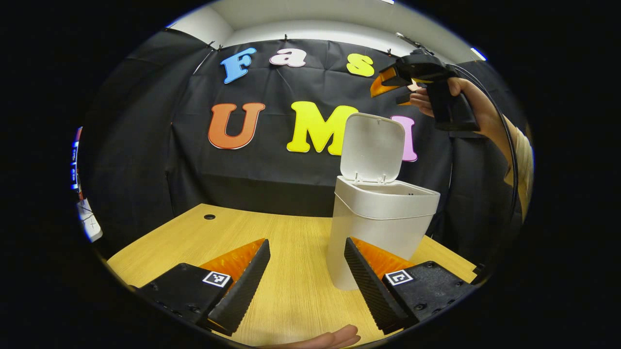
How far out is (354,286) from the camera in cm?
24.4

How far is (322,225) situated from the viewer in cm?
59.7

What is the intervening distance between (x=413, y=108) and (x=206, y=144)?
1.144 m

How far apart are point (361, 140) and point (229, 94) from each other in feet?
2.267

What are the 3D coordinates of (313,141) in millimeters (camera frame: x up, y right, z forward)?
(190, 25, 676)

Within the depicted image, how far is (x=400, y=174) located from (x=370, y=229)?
2.187 feet

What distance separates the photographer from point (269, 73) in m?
0.620

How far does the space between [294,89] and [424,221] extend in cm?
78.0

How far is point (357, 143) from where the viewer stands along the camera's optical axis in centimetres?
34.4

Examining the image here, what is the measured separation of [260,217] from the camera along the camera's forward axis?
597 millimetres

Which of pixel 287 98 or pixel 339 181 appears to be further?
pixel 287 98

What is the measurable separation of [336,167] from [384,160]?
33.6 cm

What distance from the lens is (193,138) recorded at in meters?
0.584

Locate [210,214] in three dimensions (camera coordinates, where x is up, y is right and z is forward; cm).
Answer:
(-16.9, -40.3, 53.8)

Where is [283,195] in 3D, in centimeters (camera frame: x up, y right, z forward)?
(-8.1, -10.5, 66.0)

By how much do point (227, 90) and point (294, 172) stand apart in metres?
0.599

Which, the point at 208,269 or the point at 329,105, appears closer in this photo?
the point at 208,269

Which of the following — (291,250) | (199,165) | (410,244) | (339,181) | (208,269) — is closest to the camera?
(208,269)

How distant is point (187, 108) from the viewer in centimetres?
54.9

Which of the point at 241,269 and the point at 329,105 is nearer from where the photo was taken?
the point at 241,269

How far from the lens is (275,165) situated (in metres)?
0.658

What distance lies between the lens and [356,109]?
688 millimetres

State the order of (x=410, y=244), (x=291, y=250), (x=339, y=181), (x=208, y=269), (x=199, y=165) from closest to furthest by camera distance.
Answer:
(x=208, y=269) < (x=410, y=244) < (x=339, y=181) < (x=291, y=250) < (x=199, y=165)
